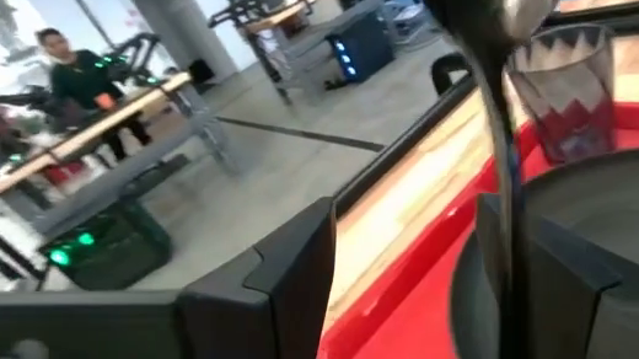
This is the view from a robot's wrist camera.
Q1. Vertically in the image, from the tray near [392, 327] to the cup: up or down? Format: JSON
A1. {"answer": "up"}

Q2. With respect to the cup, is the tray near [392, 327] on the right or the left as seen in the photo? Format: JSON
A2. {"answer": "left"}

